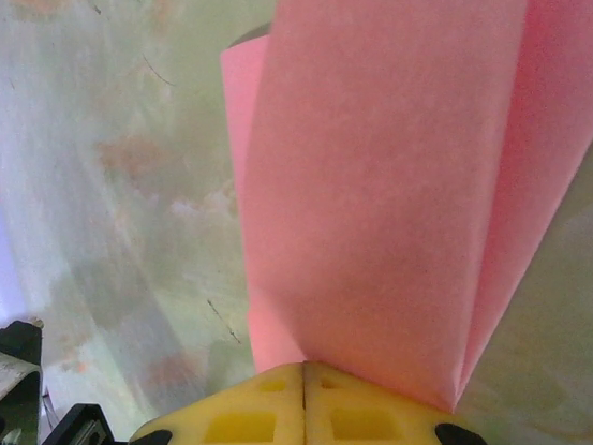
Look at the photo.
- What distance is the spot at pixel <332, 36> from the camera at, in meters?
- 0.069 meters.
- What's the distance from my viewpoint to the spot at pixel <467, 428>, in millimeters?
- 68 millimeters.
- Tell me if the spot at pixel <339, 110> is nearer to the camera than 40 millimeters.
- No.
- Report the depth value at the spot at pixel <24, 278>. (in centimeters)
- 48.5 centimeters.
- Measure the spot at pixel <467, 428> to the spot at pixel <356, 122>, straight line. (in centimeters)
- 5.4 centimeters.
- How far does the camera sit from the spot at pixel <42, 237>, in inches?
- 13.0 inches.
